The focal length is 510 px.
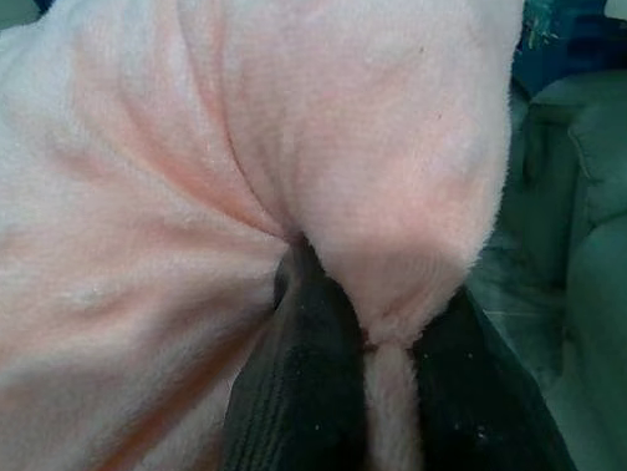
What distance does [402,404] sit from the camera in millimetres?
64

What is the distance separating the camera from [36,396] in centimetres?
9.1

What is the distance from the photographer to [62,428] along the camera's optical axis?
0.294 ft

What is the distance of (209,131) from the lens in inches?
3.69

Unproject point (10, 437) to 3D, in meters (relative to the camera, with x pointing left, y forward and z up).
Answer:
(0.053, 0.090, -0.035)

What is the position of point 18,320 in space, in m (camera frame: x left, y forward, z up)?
(0.054, 0.093, -0.016)

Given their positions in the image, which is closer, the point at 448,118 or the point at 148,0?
the point at 448,118

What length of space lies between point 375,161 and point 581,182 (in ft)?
3.27

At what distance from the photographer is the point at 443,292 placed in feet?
0.22

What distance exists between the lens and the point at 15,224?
3.84 inches

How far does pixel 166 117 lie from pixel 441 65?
0.177 feet

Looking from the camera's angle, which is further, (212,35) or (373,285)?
(212,35)

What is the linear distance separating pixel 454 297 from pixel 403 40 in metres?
0.04

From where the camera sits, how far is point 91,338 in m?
0.09

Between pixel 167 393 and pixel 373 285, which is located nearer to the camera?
pixel 373 285

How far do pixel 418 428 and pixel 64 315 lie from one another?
67mm

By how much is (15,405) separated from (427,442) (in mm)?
73

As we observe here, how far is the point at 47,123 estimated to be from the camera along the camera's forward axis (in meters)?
0.11

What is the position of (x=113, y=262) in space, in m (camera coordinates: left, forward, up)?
(0.038, 0.097, -0.005)

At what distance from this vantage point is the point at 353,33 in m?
0.07

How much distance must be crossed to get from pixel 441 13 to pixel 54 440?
0.312 ft
